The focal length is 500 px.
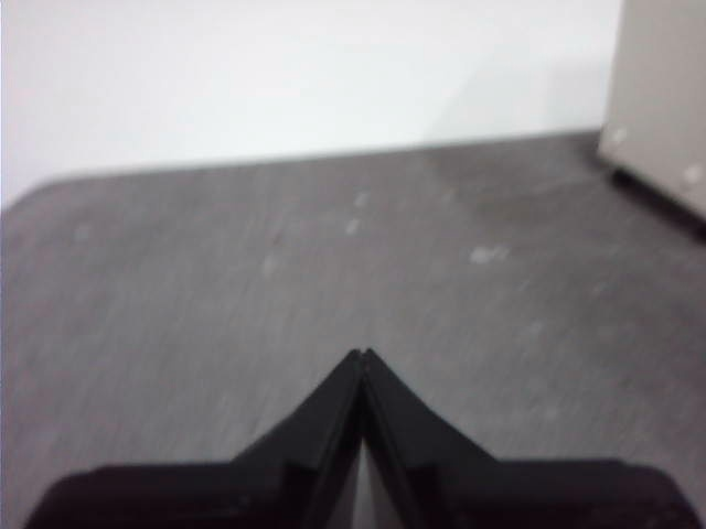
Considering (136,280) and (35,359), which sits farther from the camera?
(136,280)

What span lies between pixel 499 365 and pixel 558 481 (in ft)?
0.916

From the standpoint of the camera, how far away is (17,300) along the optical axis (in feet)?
1.386

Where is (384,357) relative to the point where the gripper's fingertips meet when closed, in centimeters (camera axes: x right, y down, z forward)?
(1.4, 3.2, 21.0)

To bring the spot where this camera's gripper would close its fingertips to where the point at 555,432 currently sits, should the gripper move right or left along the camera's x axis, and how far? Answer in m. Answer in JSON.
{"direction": "right", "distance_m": 0.104}

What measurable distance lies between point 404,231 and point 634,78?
27.6 centimetres

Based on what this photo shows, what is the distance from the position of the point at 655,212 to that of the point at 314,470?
0.528 metres

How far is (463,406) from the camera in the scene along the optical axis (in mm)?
293

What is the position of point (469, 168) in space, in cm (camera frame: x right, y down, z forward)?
(13.9, -12.5, 64.3)

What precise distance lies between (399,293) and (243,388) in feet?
0.475

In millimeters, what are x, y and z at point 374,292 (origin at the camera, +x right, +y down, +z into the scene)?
(11, 22, 403)

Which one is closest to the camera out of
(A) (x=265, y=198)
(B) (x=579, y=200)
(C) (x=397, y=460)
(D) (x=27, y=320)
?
(C) (x=397, y=460)

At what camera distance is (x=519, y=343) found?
0.340 m

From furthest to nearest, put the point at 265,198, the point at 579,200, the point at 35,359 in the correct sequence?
the point at 265,198
the point at 579,200
the point at 35,359

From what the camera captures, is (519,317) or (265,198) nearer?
(519,317)

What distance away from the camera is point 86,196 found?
634 mm

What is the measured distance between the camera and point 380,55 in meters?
0.681

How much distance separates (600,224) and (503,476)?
483 millimetres

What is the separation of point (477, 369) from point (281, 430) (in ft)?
0.816

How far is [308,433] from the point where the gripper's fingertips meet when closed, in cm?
3.7

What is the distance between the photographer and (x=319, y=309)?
387 millimetres

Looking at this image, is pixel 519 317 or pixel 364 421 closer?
pixel 364 421

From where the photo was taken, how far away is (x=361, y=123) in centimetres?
72.5

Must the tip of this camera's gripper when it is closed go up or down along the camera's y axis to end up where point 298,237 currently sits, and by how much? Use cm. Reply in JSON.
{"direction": "up", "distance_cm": 5.7}

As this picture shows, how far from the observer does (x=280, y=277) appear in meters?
0.432

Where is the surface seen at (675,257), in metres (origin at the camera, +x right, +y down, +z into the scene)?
(0.264, -0.007, 0.423)

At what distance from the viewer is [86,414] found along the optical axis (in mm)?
304
